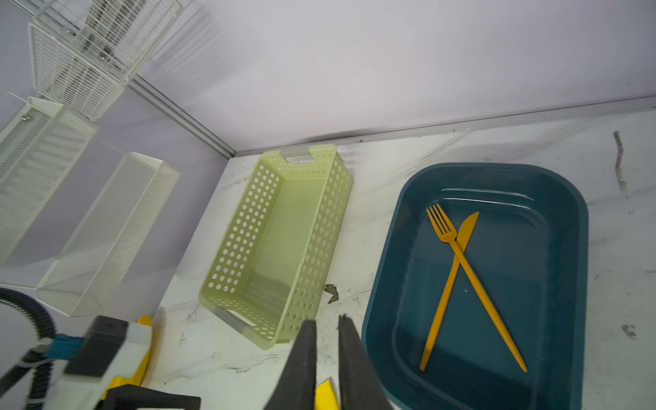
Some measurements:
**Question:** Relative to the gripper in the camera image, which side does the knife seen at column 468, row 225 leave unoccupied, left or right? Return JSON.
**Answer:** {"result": "left"}

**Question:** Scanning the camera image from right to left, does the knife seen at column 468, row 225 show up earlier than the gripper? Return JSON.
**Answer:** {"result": "yes"}

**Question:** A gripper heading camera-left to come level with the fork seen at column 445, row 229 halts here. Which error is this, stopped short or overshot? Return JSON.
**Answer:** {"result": "overshot"}

